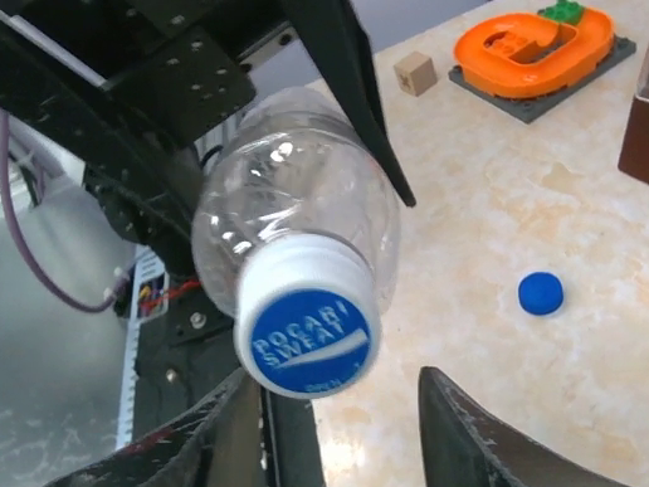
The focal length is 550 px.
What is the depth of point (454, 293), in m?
0.417
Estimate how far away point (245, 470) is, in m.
0.130
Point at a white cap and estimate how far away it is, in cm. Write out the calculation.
Position in the image: (308, 315)
Endpoints: (307, 234), (307, 398)
Size in the image = 398 - 234 = 164 px
Real size ≈ 3.4 cm
Distance = focal length · real size / size in the image = 550 · 3.4 / 164 = 11.4 cm
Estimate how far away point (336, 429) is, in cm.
38.4
